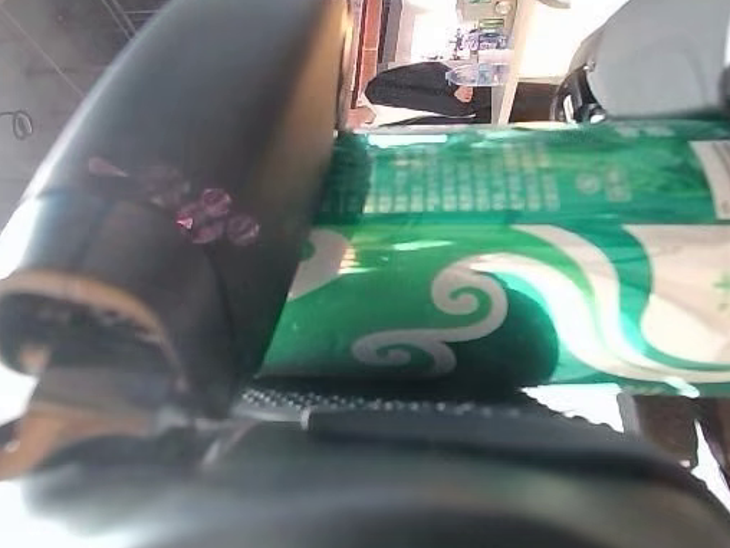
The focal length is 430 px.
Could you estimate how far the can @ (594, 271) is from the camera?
Its depth is about 7.9 cm.
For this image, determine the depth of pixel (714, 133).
8.7 cm or so.
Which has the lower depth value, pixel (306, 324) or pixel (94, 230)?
That's pixel (94, 230).
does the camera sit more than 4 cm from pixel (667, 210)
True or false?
True.
